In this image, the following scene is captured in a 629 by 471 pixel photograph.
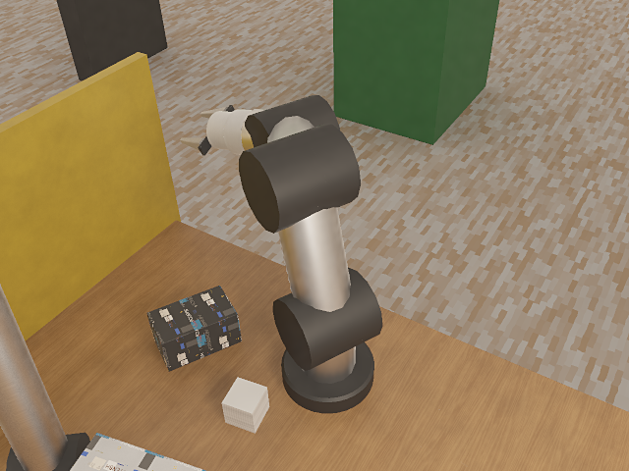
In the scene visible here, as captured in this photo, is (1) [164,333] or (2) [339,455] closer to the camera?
(2) [339,455]

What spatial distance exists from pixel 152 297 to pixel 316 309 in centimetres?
38.8

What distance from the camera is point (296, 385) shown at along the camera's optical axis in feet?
2.967

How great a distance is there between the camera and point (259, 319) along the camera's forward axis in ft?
3.439

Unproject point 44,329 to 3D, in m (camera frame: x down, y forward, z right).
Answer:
(0.153, 1.043, -0.440)

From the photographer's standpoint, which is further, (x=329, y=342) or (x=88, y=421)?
(x=88, y=421)

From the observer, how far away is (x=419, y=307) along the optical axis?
2.040 m

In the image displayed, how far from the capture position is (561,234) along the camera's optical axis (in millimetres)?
2297

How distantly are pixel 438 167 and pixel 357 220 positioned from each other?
1.601 feet

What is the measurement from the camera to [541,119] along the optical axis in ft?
9.548

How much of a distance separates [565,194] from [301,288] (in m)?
1.942

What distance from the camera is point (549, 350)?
6.216 ft

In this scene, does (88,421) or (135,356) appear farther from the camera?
(135,356)

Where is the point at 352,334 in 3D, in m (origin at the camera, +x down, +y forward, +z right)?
(0.129, 0.839, 0.050)

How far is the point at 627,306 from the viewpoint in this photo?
2.021m

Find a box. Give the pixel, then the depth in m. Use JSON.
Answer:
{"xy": [195, 327], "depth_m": 0.952}

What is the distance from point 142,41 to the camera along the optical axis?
11.220 feet

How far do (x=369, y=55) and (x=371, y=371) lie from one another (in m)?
2.006
